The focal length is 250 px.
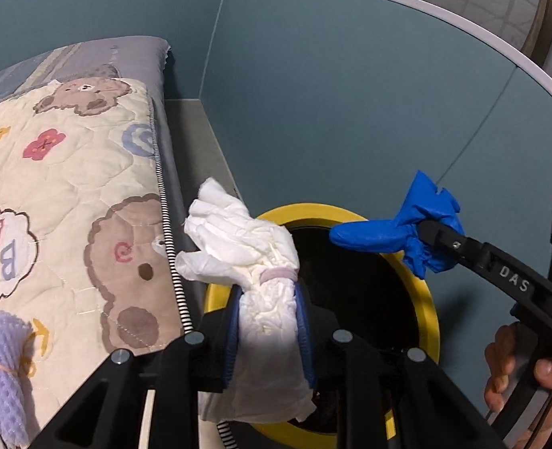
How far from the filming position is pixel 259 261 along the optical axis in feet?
0.385

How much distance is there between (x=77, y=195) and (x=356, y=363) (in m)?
0.318

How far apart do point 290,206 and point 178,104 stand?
1474 mm

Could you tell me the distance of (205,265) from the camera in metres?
0.120

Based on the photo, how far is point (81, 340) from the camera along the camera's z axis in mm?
144

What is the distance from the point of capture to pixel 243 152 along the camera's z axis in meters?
0.951

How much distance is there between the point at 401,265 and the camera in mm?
290

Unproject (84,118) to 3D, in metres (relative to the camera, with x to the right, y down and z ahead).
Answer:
(-0.328, -0.186, 0.299)

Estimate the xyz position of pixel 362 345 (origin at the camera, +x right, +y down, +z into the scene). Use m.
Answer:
(0.029, 0.041, 0.072)

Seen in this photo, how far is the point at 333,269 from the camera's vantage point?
0.330 meters

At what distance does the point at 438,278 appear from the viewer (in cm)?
33.3

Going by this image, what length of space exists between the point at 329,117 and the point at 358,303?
39.8cm

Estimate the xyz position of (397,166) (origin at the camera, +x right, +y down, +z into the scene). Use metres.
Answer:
(0.213, -0.103, 0.386)

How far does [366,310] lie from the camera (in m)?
0.322

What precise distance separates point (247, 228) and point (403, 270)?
0.827 feet

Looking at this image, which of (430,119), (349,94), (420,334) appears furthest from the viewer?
(349,94)

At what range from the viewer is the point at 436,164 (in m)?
0.317

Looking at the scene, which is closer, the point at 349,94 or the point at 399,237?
the point at 399,237

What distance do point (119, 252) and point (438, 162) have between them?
0.439m

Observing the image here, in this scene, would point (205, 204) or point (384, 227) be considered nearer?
point (205, 204)

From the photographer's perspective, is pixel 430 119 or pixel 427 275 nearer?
pixel 430 119

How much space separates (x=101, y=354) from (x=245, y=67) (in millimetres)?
1001

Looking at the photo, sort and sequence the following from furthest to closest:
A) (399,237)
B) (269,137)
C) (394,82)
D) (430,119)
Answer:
(269,137) → (394,82) → (430,119) → (399,237)
